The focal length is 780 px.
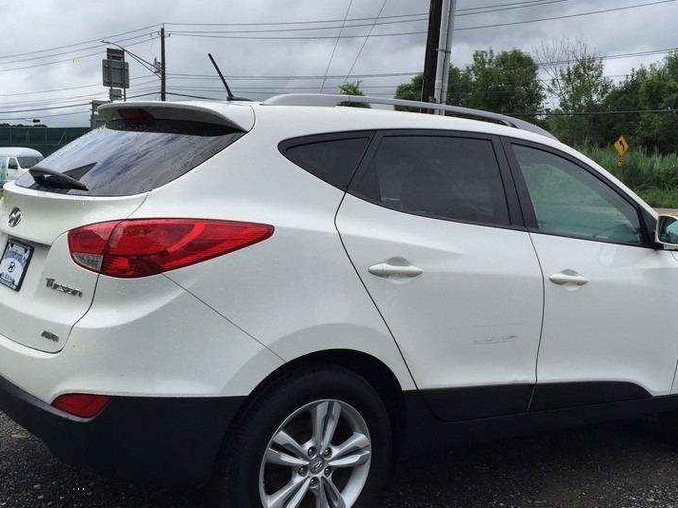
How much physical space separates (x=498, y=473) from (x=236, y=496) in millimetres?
1692

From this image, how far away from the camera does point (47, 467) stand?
370 cm

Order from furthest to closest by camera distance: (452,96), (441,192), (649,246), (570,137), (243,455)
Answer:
(452,96), (570,137), (649,246), (441,192), (243,455)

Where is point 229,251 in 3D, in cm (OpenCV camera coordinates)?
(-37, -1, 265)

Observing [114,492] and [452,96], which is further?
[452,96]

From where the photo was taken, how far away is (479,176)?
346cm

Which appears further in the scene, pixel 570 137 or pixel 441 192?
pixel 570 137

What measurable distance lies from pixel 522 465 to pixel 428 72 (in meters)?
10.8

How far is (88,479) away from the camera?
11.7ft

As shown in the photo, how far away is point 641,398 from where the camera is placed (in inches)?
153

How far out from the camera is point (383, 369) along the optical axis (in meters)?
2.99

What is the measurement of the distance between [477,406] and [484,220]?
797 millimetres

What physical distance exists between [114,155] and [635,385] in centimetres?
269

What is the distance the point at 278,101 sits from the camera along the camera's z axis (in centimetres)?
313

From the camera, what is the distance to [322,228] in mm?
2853

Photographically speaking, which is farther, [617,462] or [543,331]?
[617,462]

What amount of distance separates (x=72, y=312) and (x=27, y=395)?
1.20 ft

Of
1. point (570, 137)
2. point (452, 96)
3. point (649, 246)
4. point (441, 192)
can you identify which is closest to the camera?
point (441, 192)

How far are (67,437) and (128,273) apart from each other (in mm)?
583

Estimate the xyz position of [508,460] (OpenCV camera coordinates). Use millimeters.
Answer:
(897, 1092, 4089)

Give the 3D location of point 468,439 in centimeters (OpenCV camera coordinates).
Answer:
(55, 79, 329)

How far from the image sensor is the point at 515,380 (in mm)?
3347

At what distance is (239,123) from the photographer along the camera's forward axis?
2.89m
